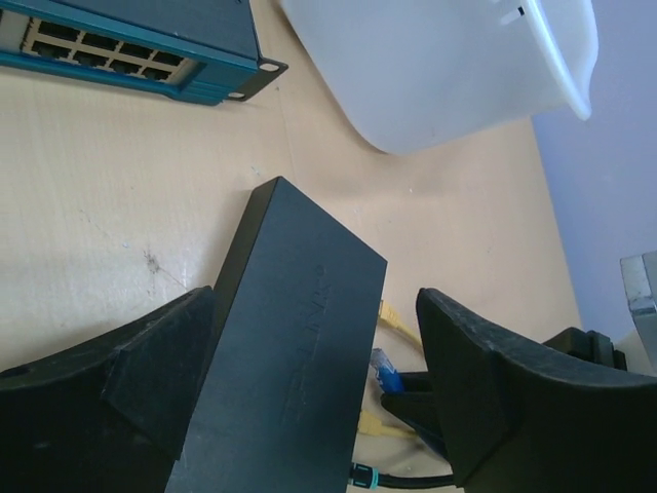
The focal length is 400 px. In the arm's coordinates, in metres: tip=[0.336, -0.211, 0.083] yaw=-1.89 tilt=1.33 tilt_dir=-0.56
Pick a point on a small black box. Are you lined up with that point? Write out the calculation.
Small black box: at (300, 282)
Going straight down, the gripper lands at: (243, 314)
Error right in the picture ≈ 0.032 m
Error up in the picture ≈ 0.021 m
Picture right, in the arm's axes = (cos(yaw), sin(yaw)) = (cos(-1.89), sin(-1.89)) = (-0.314, -0.949)
Picture up, in the arm's axes = (-sin(yaw), cos(yaw)) = (0.949, -0.314)
Move = error right × picture right + error up × picture up = 0.032 × (-0.314, -0.949) + 0.021 × (0.949, -0.314) = (0.010, -0.037) m
Goal = tip + move = (0.336, -0.211) + (0.010, -0.037) = (0.346, -0.248) m
Distance to move = √(0.010² + (-0.037)²) = 0.038 m
Lined up (within 0.02 m)? 0.038 ≥ 0.02, so no
